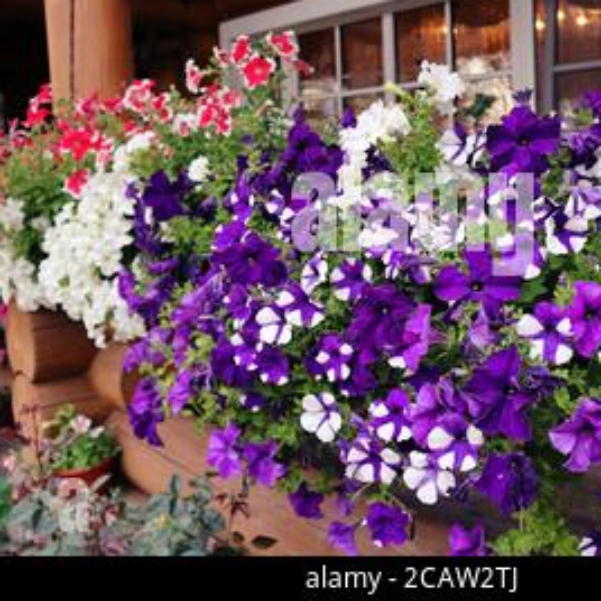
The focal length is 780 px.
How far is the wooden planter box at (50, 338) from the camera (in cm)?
238.3
